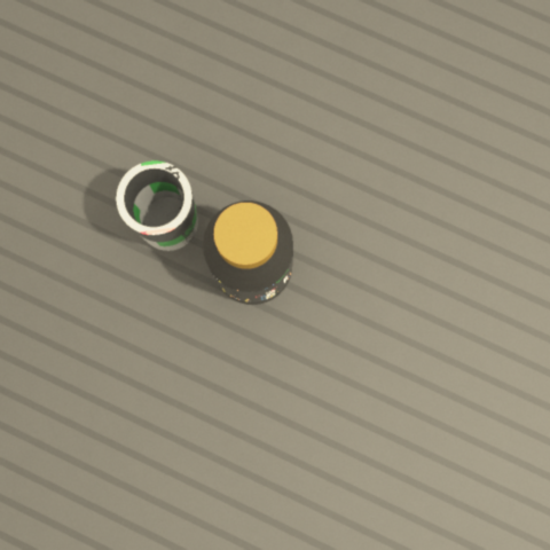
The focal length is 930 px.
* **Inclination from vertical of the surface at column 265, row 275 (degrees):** 28
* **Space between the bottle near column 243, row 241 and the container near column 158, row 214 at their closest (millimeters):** 13
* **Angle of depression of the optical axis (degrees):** 81
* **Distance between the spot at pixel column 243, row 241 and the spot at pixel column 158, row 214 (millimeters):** 111
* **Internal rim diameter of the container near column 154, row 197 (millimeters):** 31
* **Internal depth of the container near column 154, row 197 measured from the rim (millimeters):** 56
